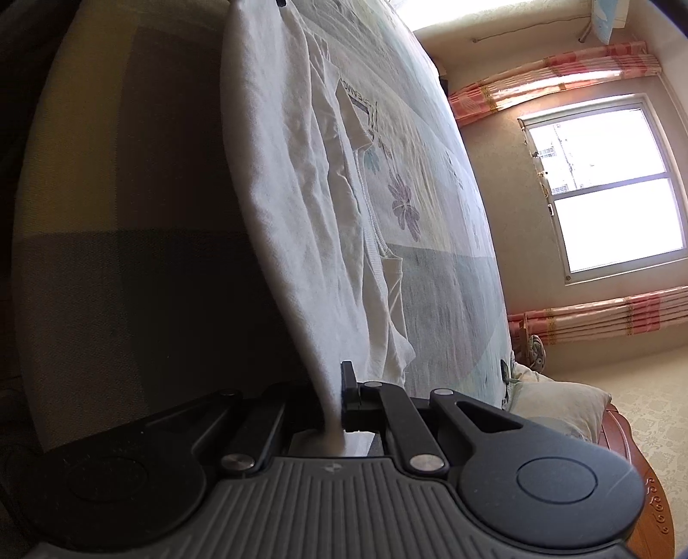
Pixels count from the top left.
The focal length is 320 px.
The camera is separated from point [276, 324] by 0.2 meters.
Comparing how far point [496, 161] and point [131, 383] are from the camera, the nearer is point [131, 383].
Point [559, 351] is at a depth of 1.9 meters.
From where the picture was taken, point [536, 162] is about 1.9 meters away.
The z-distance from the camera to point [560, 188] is 1.9 meters.
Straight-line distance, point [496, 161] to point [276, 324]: 2.5 meters.
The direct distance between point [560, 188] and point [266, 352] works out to 2.6 meters.
